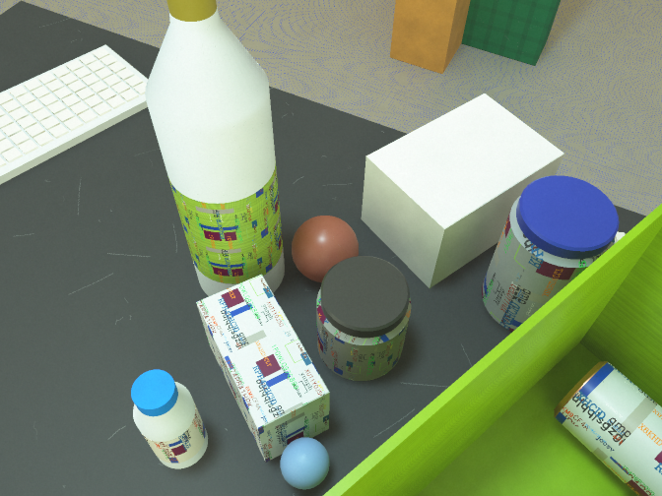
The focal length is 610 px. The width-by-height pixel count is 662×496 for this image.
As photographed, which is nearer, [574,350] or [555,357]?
[555,357]

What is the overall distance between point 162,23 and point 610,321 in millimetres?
1867

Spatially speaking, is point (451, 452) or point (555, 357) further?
point (555, 357)

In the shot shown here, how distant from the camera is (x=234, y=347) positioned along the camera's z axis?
0.492 m

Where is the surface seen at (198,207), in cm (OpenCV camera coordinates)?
(-10.5, -3.2, 49.0)

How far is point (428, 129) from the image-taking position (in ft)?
2.029

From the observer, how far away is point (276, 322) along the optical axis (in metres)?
0.506

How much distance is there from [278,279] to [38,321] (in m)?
0.229

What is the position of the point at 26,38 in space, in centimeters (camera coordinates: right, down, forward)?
(-41.7, -28.7, 85.8)

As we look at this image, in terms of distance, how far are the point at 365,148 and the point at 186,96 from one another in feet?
1.175

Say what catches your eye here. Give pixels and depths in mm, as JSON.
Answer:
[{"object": "jar", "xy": [546, 245], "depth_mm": 485}, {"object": "ball", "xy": [304, 463], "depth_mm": 478}, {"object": "box", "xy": [452, 185], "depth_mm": 573}, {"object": "keyboard", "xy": [21, 129], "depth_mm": 727}]

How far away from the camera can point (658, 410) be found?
1.565 ft

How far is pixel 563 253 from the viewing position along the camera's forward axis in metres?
0.483

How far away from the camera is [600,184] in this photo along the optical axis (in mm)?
1621

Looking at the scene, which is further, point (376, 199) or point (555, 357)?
point (376, 199)

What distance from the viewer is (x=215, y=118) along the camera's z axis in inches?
16.48

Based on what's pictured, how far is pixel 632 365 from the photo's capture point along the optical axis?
1.770 feet

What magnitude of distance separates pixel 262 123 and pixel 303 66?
1527mm
